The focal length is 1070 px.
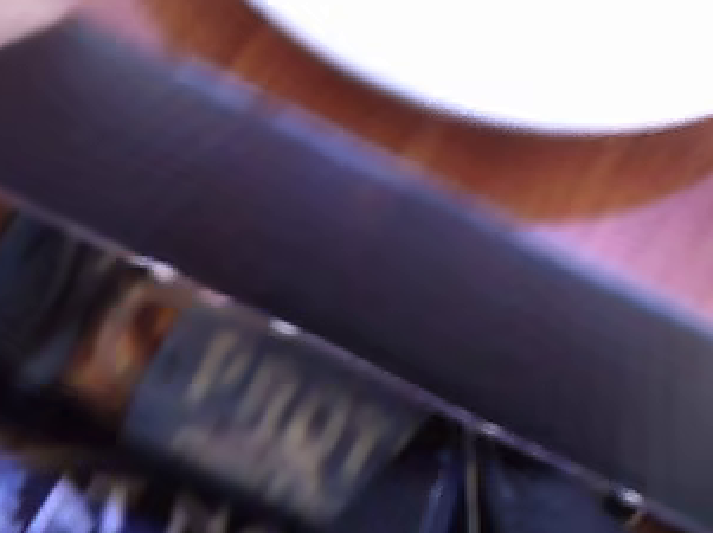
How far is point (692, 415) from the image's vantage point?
0.128 m

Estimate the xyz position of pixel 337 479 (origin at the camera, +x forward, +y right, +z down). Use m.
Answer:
(0.168, -0.003, 0.033)

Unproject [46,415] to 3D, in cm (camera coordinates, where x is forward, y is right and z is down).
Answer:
(17.1, -4.7, 2.3)

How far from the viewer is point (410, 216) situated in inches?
5.67

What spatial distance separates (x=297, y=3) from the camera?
0.224 m

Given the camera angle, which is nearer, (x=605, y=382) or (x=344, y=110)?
(x=605, y=382)

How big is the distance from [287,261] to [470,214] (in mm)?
33

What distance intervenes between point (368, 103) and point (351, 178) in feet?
0.367

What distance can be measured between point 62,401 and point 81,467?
0.011 m

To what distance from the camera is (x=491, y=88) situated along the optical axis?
0.223 meters

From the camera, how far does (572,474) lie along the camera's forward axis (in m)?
0.111

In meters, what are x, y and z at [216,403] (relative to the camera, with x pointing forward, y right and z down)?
(0.170, -0.021, 0.021)

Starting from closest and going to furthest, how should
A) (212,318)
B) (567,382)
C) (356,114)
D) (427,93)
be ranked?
1. (567,382)
2. (212,318)
3. (427,93)
4. (356,114)

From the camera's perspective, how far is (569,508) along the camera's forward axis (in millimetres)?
102

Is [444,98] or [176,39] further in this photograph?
[176,39]

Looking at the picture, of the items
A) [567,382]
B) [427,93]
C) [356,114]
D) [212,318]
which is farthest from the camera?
[356,114]

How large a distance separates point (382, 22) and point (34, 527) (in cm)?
13.7

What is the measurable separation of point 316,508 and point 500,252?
0.171 ft

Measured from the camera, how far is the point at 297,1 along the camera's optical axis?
0.225 m

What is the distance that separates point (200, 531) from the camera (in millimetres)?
166

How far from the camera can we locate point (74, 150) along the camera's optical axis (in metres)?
0.137

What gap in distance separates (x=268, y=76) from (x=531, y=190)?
0.068m

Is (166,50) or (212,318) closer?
(212,318)
